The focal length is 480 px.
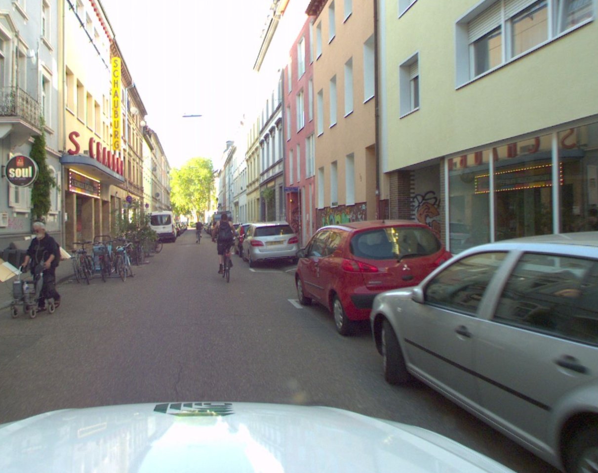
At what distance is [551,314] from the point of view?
306 cm

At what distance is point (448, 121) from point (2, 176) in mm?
12471

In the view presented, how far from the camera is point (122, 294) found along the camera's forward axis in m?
9.93

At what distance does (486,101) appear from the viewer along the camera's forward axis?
10.2 metres

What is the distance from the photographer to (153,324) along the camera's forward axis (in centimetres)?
692

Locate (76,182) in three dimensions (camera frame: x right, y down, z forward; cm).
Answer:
(-1102, -266, 2198)

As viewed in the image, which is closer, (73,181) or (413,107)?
(413,107)

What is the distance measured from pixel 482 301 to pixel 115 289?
9052mm

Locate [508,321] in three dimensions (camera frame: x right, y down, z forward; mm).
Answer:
(1215, 504, 3317)

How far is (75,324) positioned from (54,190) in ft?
46.7

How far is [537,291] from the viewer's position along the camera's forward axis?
3207 mm

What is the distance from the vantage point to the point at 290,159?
1169 inches

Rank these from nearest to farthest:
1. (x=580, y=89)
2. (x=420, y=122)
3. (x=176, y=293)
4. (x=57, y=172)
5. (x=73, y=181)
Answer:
(x=580, y=89) < (x=176, y=293) < (x=420, y=122) < (x=57, y=172) < (x=73, y=181)

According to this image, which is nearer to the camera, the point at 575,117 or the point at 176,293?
the point at 575,117

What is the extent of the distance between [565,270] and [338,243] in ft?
13.6

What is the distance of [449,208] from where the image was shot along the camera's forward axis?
1193 centimetres

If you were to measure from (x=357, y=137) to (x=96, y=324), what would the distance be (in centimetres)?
1249

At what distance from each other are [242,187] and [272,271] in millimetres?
43927

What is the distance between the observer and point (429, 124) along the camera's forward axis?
12447mm

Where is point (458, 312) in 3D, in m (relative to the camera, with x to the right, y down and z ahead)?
(1.07, 0.52, 3.77)

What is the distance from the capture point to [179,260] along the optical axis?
1934 cm

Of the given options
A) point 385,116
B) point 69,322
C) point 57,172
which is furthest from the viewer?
point 57,172

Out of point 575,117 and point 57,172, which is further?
point 57,172
